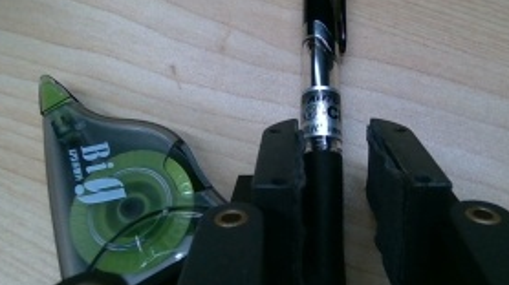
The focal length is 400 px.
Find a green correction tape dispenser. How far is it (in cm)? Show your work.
Pixel: (132, 192)
Edges: (48, 184), (201, 170)
Size in the image = sqrt((201 - 48)**2 + (184 - 170)**2) = 154 px
Actual size ~ 3.9 cm
Depth = focal length * actual size / size in the image = 400 * 3.9 / 154 = 10.1 cm
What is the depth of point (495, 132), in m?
0.120
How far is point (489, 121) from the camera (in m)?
0.122
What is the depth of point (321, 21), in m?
0.114
